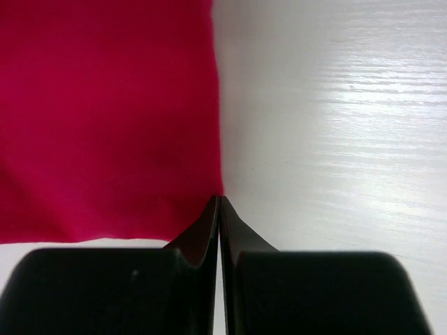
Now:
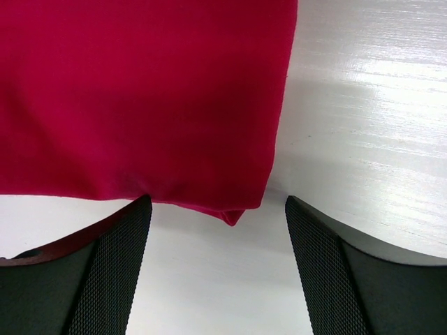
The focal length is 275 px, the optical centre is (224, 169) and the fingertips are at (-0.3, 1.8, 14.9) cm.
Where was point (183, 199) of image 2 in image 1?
[142, 234]
